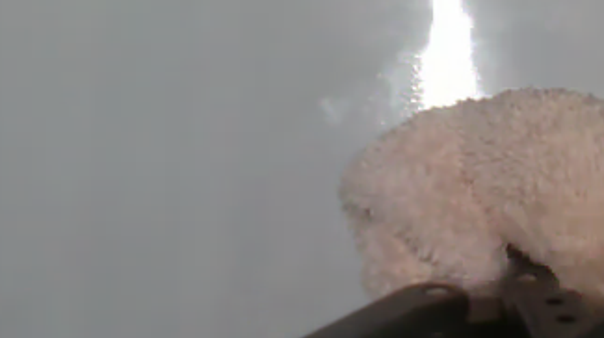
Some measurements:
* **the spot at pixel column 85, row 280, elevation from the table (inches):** 0.0
